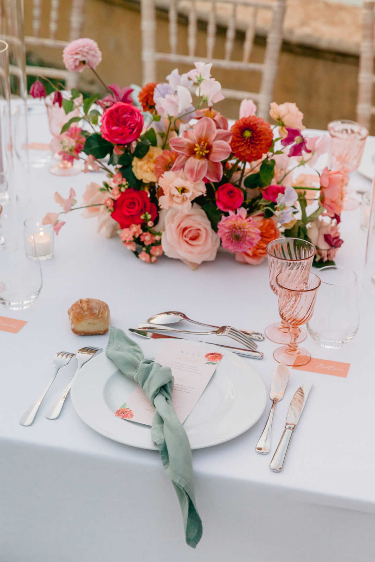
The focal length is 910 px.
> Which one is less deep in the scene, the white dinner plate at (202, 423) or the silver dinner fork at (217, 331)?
the white dinner plate
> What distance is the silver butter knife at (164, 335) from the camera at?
1.38m
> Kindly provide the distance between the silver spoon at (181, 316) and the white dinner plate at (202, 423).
0.27m
